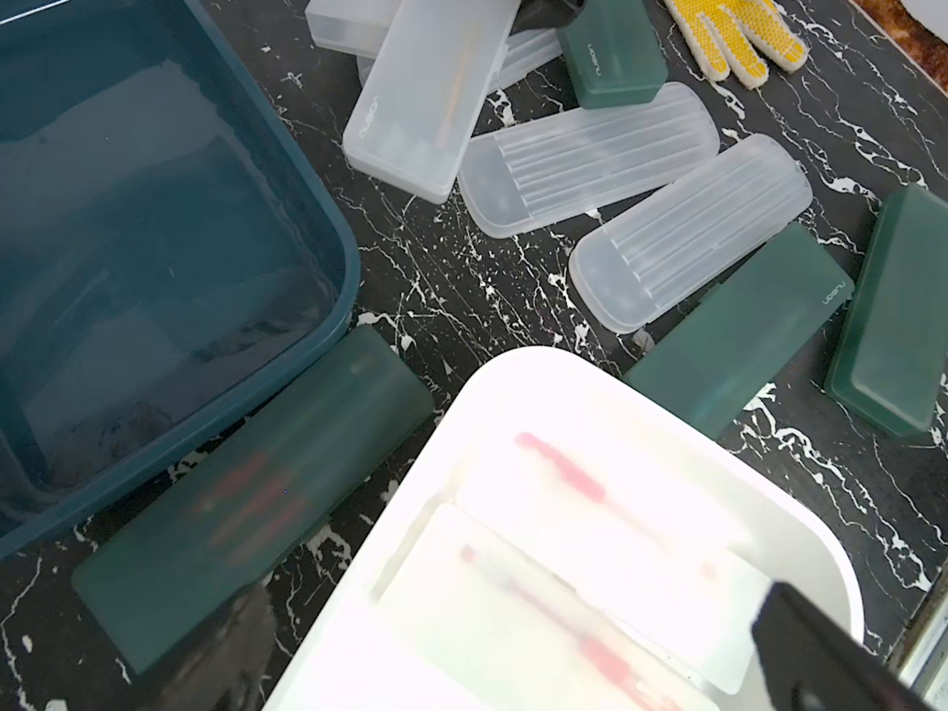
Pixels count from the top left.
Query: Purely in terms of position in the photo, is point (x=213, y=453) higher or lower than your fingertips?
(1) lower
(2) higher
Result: 2
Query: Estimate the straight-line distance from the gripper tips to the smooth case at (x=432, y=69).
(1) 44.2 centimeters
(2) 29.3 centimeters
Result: 2
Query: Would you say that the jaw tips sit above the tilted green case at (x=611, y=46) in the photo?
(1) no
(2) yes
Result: 1
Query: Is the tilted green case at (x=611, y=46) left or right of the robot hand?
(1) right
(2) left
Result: 1
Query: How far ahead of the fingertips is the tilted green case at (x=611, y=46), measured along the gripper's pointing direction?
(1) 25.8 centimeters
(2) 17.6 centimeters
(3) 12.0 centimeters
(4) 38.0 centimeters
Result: 4
